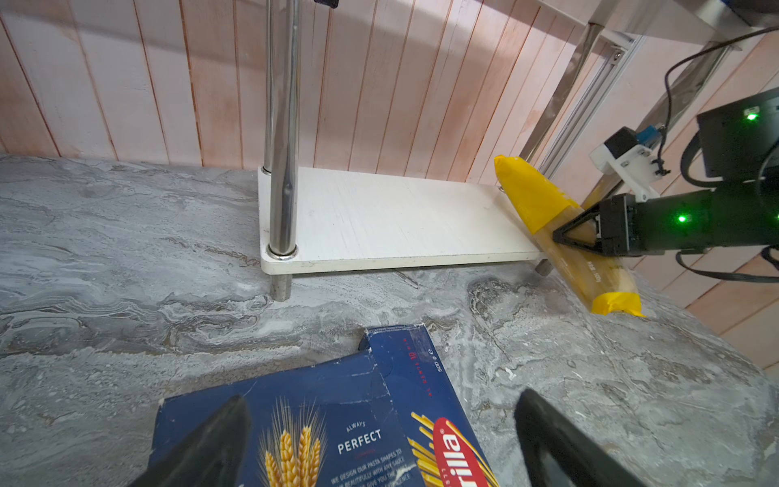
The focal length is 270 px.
Question: Moving the yellow bag at (599, 278) the least distance sideways to touch a side border, which border, right or left, would it touch?
Answer: right

Question: If you push the yellow bag at (599, 278) toward the centre of the photo, on which side of it are you, right or left?
Answer: right

